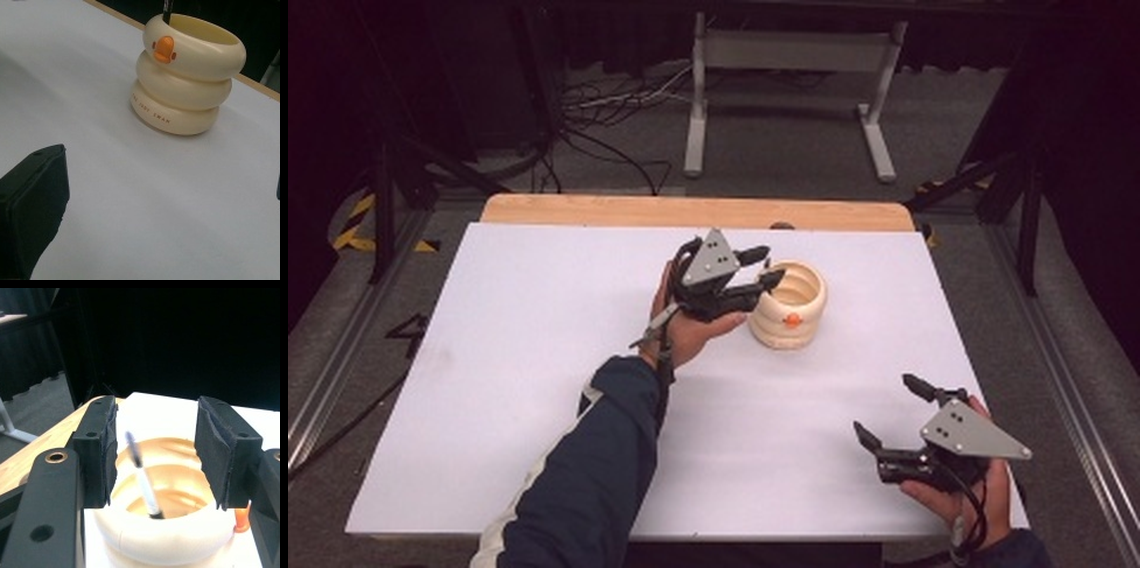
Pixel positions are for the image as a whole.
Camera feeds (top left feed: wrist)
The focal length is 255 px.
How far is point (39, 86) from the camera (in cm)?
27.9
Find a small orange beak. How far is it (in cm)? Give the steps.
Position in the image: (163, 49)
Endpoints: (163, 36), (163, 62)
Size in the image = 62 − 36 = 26 px
True size ≈ 2.1 cm
Distance = focal length × true size ÷ size in the image = 255 × 2.1 ÷ 26 = 20.6 cm
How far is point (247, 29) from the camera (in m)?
1.578
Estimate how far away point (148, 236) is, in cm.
17.5
